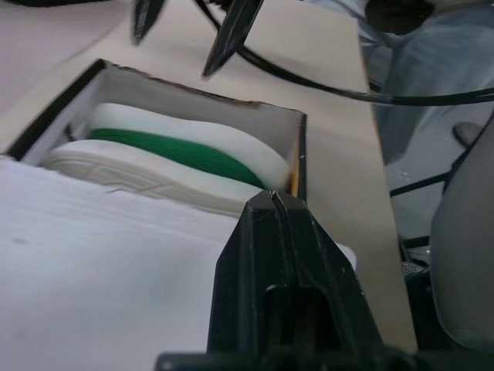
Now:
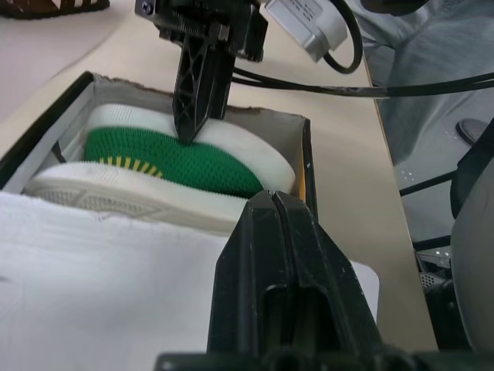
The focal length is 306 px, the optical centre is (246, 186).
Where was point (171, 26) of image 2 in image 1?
moved
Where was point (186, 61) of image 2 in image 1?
moved
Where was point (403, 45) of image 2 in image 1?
[401, 46]
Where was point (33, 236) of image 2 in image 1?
[53, 205]
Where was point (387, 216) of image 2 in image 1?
[375, 208]
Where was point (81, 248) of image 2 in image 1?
[95, 218]
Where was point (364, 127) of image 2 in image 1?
[358, 123]
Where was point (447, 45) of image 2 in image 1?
[443, 48]
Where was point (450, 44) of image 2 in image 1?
[446, 47]
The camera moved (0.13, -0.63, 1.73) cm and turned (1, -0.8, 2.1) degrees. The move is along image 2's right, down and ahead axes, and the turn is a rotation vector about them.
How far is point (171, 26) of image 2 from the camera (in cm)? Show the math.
Same point in image 1: it moved, so can't triangulate
Depth by eye: about 17.4 cm
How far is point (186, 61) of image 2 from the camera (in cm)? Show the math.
Same point in image 1: it moved, so can't triangulate
Depth by eye: about 18.8 cm
